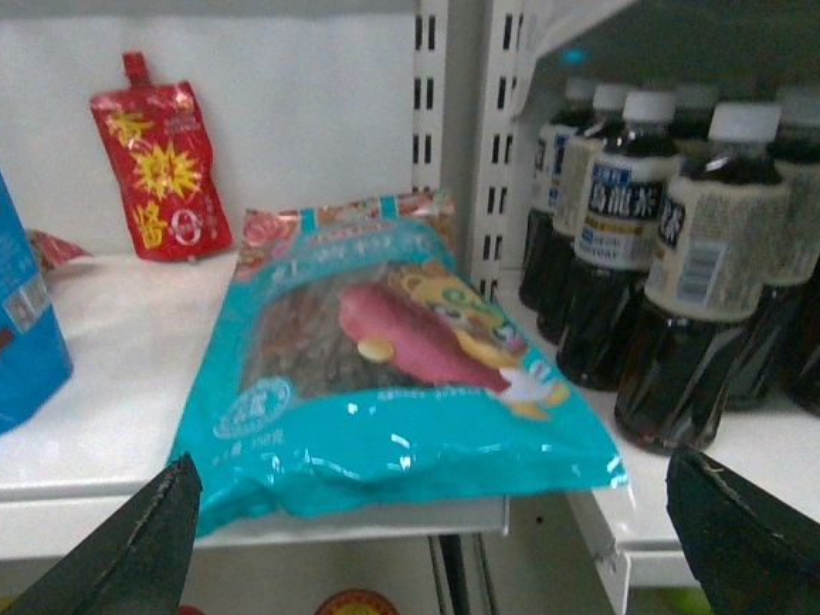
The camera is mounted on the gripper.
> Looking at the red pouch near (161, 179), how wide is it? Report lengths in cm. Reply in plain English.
That'd be about 9.1 cm.
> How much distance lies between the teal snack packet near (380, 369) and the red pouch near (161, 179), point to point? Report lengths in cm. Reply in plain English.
About 34.4 cm apart.
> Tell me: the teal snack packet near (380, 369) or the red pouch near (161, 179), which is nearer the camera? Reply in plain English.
The teal snack packet is the nearer one.
